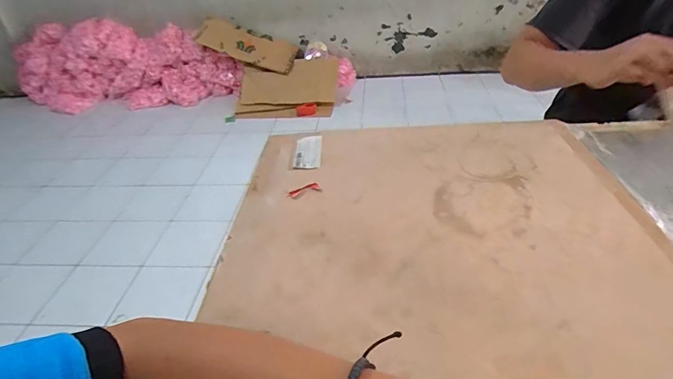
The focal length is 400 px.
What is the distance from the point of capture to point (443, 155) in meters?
0.553

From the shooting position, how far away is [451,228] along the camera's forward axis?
43.1cm

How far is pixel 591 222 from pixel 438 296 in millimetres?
197

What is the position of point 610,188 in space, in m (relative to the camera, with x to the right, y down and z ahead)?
(0.320, -0.001, 0.462)

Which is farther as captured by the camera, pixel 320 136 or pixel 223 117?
pixel 223 117

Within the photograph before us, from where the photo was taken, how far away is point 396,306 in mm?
355

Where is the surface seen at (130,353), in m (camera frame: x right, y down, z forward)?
(-0.144, 0.115, 0.275)

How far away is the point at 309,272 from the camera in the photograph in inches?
15.66

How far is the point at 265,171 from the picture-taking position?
1.864 ft

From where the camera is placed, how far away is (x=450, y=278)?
0.376m

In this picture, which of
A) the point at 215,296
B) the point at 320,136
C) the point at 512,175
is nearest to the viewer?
the point at 215,296

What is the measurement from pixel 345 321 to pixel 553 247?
0.731 ft

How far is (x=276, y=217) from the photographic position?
47.6 centimetres

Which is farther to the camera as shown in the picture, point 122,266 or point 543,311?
point 122,266

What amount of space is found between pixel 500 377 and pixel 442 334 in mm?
53

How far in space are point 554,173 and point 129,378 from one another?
0.498 metres

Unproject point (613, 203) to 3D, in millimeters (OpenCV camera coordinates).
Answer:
(309, 15, 441)

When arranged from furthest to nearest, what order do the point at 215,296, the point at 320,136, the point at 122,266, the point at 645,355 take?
the point at 122,266, the point at 320,136, the point at 215,296, the point at 645,355

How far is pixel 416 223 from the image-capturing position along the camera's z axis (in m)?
0.442

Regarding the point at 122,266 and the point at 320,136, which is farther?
the point at 122,266

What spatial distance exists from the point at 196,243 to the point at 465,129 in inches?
61.74

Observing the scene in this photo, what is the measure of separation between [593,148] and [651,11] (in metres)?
0.524

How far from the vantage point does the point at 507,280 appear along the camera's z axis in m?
0.370
